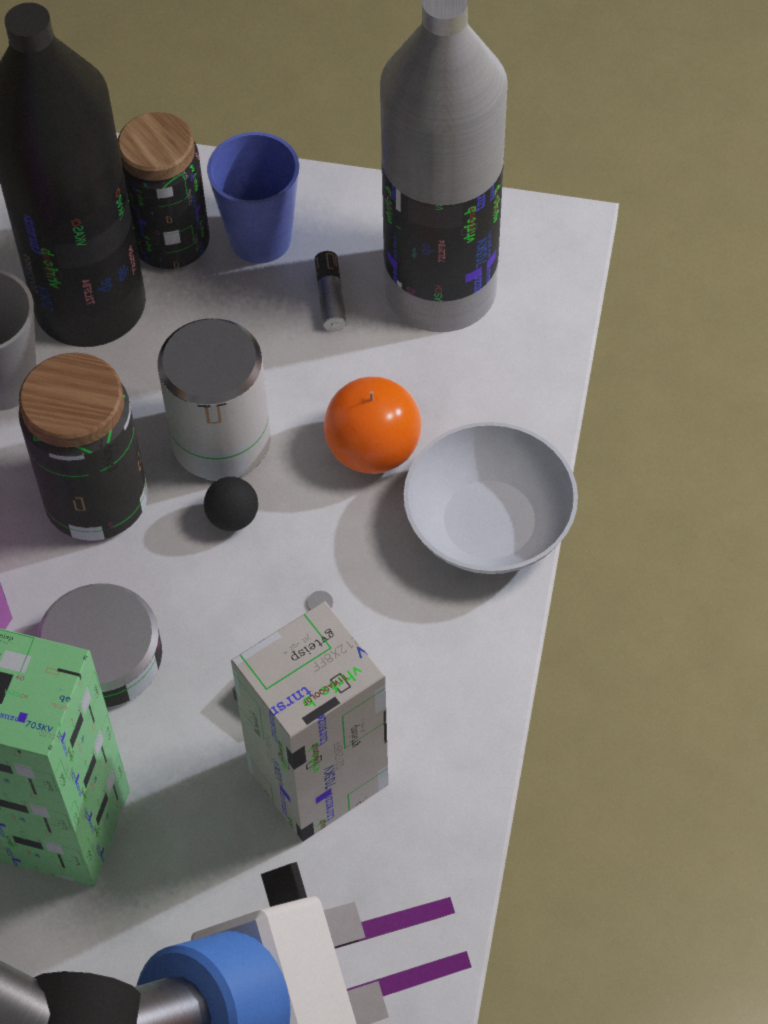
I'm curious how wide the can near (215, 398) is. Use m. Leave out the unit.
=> 0.07
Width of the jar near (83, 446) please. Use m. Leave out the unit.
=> 0.07
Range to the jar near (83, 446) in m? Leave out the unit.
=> 1.46
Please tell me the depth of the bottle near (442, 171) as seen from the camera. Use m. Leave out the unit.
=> 1.49
